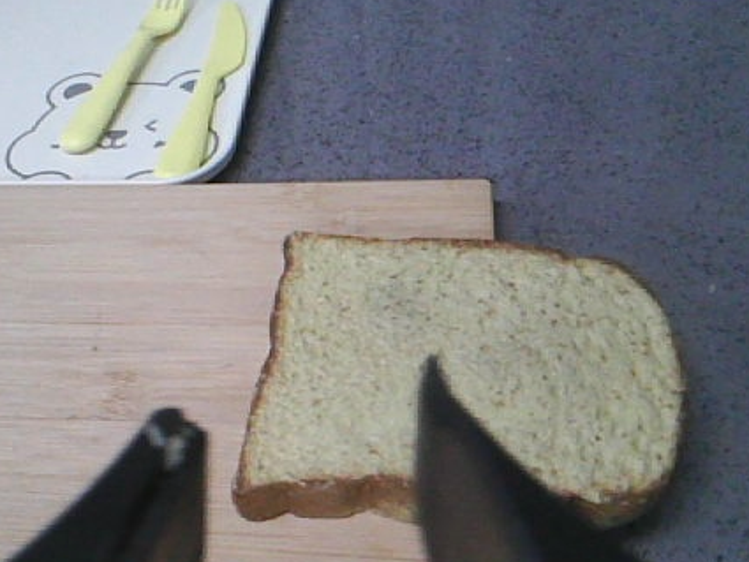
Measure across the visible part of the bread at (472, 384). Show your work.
Actual size ≈ 13.9 cm
Endpoints: (261, 375), (682, 394)
Size in the image = sqrt((682 - 261)^2 + (394 - 375)^2) = 421 px
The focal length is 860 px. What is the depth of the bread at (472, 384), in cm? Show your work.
Distance = focal length * actual size / size in the image = 860 * 13.9 / 421 = 28.4 cm
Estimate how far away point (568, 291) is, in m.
0.311
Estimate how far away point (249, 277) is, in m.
0.359
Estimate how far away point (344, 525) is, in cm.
28.0
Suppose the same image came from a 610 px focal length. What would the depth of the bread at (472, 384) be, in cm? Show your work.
Distance = focal length * actual size / size in the image = 610 * 13.9 / 421 = 20.1 cm
